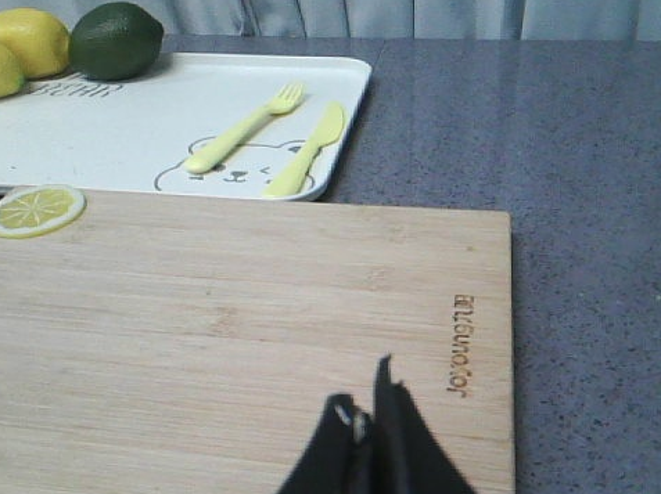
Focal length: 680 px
I'm trying to tell which is farther from the camera, point 456,94 or point 68,184.
Answer:
Point 456,94, I'd say.
Camera distance of point 453,493 (cm)?
Answer:
About 8.0 cm.
Can you tell me which is farther away, point 75,119 or point 459,428?
Answer:
Point 75,119.
Please estimate how far point 456,94 lies from point 43,414. Report lengths in cm.
Answer:
It's about 43.5 cm.
What's the camera depth reading for point 184,201 (cm)?
Answer:
44.1 cm from the camera.
the depth at point 43,414 (cm)?
Answer:
It's roughly 30.1 cm from the lens.
